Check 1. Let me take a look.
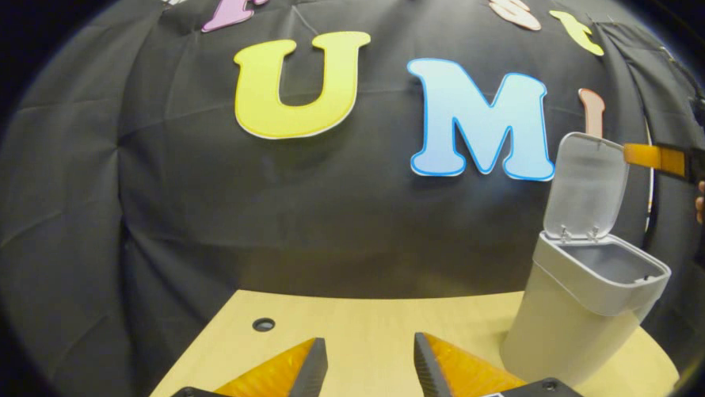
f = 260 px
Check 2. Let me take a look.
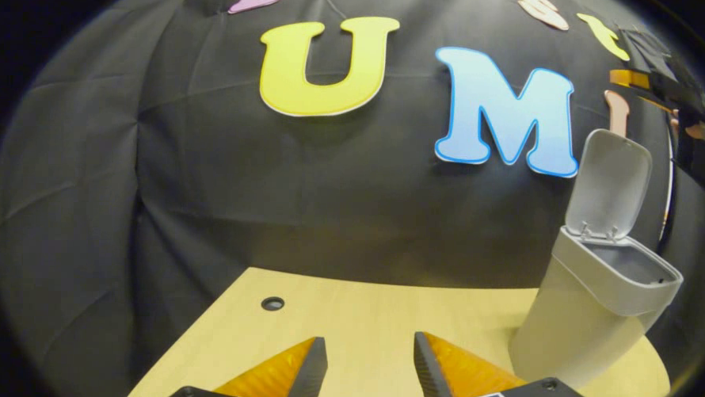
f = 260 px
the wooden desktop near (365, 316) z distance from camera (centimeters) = 47.4
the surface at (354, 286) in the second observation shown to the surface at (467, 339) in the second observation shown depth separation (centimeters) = 20.3
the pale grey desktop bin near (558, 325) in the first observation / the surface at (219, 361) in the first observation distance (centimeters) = 57.4
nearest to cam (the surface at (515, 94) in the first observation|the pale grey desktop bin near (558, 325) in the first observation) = pale grey desktop bin near (558, 325) in the first observation
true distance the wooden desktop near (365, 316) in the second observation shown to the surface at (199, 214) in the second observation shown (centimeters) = 54.0
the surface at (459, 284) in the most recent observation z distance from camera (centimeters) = 54.2
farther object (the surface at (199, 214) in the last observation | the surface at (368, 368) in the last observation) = surface at (199, 214) in the last observation
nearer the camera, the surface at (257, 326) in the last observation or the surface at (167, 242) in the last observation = surface at (257, 326) in the last observation
